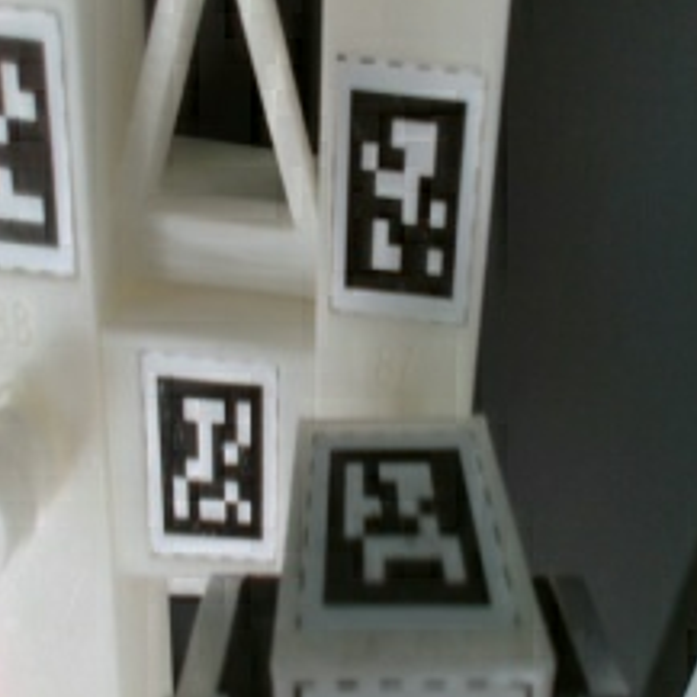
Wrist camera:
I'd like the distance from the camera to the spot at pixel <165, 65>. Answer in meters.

0.097 meters

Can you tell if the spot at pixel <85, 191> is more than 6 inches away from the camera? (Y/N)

N

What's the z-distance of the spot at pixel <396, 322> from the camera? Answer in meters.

0.096 meters

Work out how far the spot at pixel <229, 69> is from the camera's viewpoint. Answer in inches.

7.1 inches

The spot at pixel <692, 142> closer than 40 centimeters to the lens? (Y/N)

Y

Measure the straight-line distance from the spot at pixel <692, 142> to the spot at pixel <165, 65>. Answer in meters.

0.185 meters

